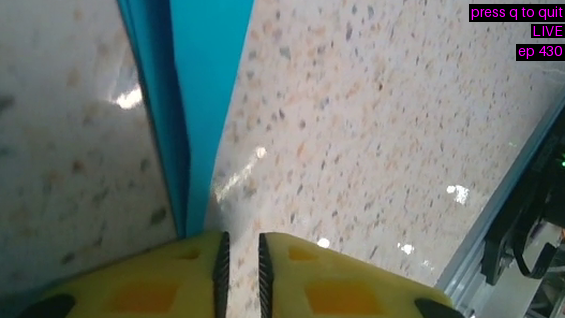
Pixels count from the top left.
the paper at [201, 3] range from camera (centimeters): 7.0
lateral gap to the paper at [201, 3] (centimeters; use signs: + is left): 0.8
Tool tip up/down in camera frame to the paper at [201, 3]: up
